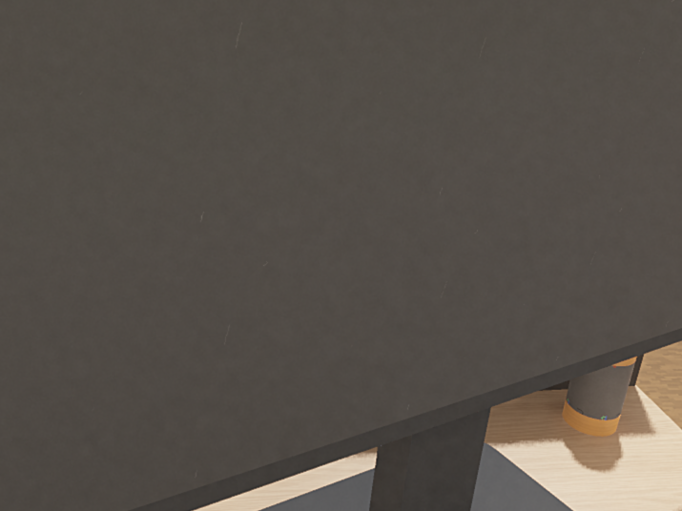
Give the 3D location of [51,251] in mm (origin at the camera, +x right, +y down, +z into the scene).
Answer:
(-85, -1, 206)

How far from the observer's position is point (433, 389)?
0.329 meters

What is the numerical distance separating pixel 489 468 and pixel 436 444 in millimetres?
133

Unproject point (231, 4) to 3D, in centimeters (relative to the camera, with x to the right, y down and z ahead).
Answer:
(-3.3, -7.5, 20.9)

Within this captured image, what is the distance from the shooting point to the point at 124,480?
0.250 metres

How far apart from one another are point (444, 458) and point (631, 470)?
21.0cm

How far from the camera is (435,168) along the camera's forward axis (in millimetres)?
278

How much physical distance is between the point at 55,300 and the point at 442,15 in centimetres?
16.5

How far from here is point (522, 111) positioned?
29.4 cm

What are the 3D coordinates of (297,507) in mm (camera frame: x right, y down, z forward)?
(-26, 153, 424)

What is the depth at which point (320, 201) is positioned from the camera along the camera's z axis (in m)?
0.253

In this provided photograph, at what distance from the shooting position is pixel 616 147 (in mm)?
340

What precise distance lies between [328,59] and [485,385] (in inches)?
7.54

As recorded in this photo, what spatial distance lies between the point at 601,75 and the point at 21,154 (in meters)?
0.245

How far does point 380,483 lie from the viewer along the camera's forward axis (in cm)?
37.9

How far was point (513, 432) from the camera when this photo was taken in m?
0.534

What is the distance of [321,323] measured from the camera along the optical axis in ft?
0.902

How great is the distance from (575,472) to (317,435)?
278mm
